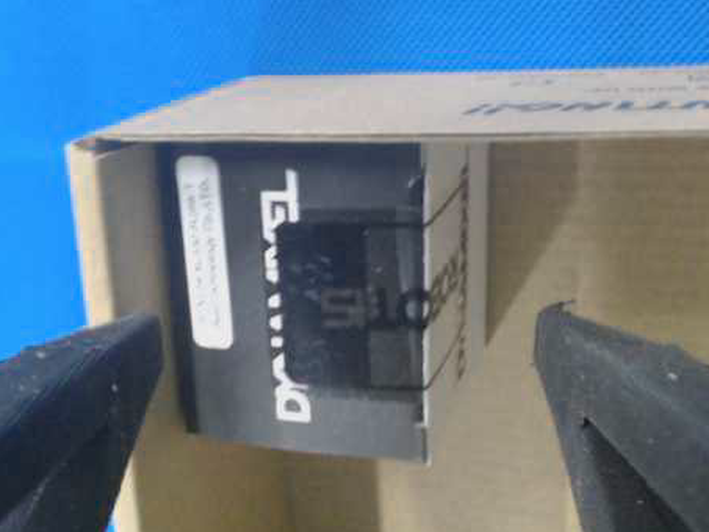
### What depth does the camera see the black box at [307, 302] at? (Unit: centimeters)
17.0 cm

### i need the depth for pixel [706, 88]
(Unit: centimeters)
16.4 cm

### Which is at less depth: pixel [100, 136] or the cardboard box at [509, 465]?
Pixel [100, 136]

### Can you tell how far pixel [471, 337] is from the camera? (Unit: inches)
8.0 in

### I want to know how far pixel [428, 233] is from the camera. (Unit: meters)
0.162 m

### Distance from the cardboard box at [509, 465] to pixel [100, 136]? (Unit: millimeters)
121 mm

